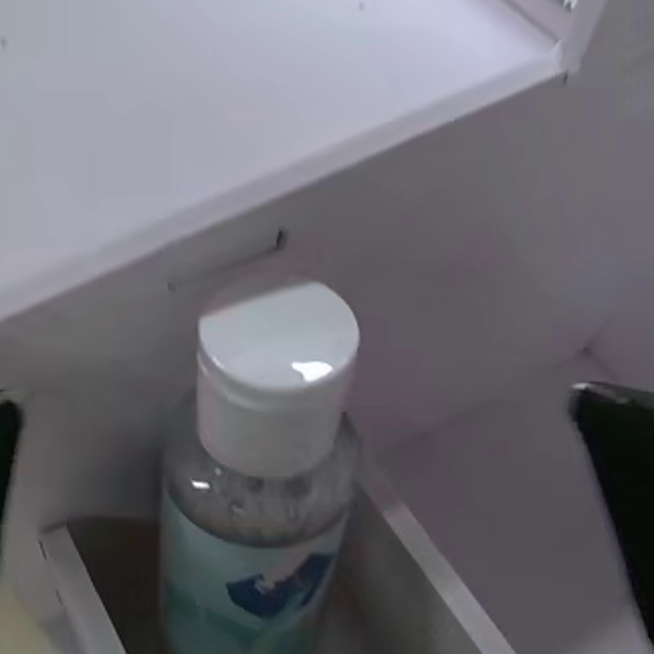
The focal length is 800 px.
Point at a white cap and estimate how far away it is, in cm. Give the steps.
Position in the image: (279, 342)
Edge pixels: (278, 281), (278, 477)
Apparent size = 477 - 281 = 196 px
Physical size ≈ 3.0 cm
Distance from the camera = focal length * physical size / apparent size = 800 * 3.0 / 196 = 12.2 cm
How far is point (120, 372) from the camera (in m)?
0.12
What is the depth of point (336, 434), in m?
0.13
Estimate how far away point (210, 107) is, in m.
0.13
